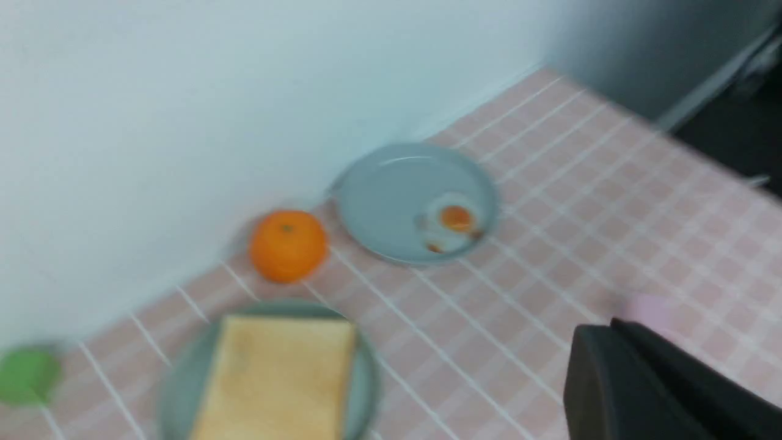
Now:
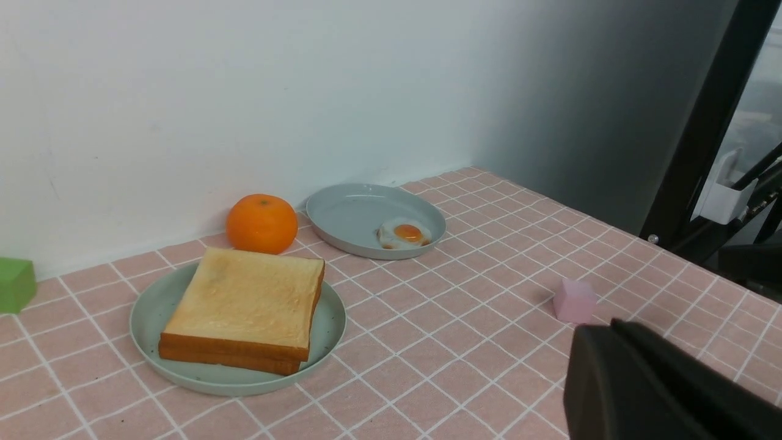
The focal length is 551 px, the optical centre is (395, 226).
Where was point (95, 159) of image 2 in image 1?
[83, 233]
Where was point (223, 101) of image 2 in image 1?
[219, 127]
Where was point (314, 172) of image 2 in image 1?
[342, 155]
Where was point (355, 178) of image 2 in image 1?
[391, 144]
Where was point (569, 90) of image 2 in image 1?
out of view
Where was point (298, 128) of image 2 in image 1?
[316, 120]
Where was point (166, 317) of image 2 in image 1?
[193, 393]
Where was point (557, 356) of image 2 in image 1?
hidden
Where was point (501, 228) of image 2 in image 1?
[566, 184]
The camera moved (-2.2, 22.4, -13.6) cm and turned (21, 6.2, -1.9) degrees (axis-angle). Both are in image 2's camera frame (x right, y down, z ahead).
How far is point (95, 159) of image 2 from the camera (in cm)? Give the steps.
In image 1: (83, 233)
Lens distortion: small
Corrected for the turn = (83, 233) rotated by (-21, -6.2, 1.9) degrees = (-34, 441)
Disparity in y = 441 - 159 = 282 px
Pixels from centre = 441 - 226 = 215 px
Depth = (focal length * move down - pixels from centre * move ahead) / disparity = (551 * 22.4 - 215 * (-13.6)) / 282 = (12342.4 - (-2924)) / 282 = 15266.4 / 282 = 54.1 cm
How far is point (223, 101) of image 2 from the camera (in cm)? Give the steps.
In image 1: (219, 127)
Lens distortion: small
Corrected for the turn = (219, 127) rotated by (-21, -6.2, 1.9) degrees = (150, 324)
Disparity in y = 324 - 101 = 223 px
Pixels from centre = 324 - 226 = 98 px
Depth = (focal length * move down - pixels from centre * move ahead) / disparity = (551 * 22.4 - 98 * (-13.6)) / 223 = (12342.4 - (-1332.8)) / 223 = 13675.2 / 223 = 61.3 cm
